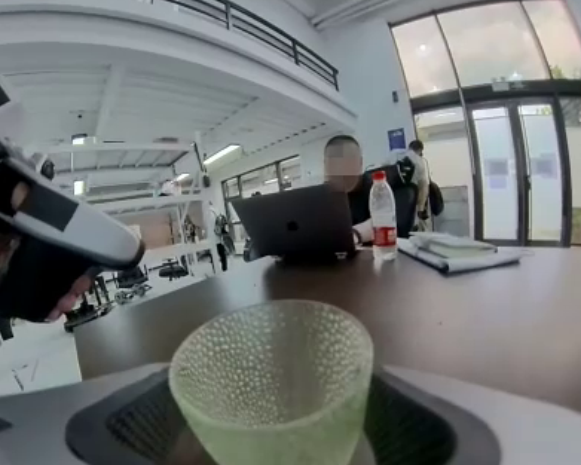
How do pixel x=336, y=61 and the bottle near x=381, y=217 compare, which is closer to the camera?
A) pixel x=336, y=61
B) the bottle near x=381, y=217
B)
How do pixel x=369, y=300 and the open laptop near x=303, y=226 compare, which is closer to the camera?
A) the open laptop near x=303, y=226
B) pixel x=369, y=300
B)
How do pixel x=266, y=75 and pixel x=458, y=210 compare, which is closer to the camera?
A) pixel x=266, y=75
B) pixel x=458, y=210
A)
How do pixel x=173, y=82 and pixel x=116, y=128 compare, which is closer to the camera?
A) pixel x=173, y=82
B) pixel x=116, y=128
A)
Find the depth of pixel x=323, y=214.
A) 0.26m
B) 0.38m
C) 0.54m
C)
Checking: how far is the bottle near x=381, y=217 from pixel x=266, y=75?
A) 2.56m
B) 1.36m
A)
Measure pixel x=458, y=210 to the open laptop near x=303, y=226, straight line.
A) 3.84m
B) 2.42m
A)
